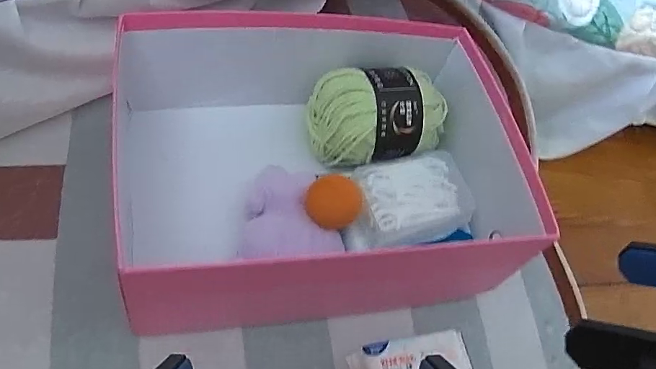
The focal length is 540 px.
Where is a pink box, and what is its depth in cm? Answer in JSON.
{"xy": [332, 293], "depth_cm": 34.4}
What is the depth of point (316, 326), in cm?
38.9
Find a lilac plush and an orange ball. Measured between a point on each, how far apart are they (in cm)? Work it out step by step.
Lilac plush: pixel (282, 228), depth: about 37.8 cm
Orange ball: pixel (334, 201), depth: about 37.4 cm
Gap across the image: about 4.1 cm
Depth gap = 37.8 - 37.4 = 0.4 cm
Distance = sqrt(gap across the image^2 + depth gap^2) = sqrt(4.1^2 + 0.4^2) = 4.1 cm
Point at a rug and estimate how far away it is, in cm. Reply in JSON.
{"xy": [22, 300], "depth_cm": 34.6}
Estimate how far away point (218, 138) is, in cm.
44.5
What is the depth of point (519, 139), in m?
0.371
